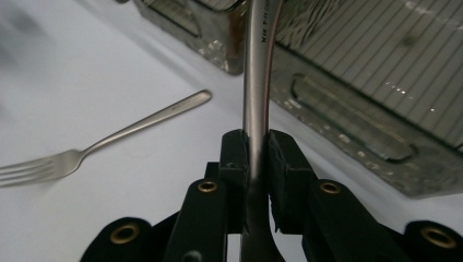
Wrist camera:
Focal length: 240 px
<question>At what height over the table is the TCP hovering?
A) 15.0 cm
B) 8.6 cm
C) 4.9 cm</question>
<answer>B)</answer>
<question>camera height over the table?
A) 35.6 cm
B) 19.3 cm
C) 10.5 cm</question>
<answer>B)</answer>
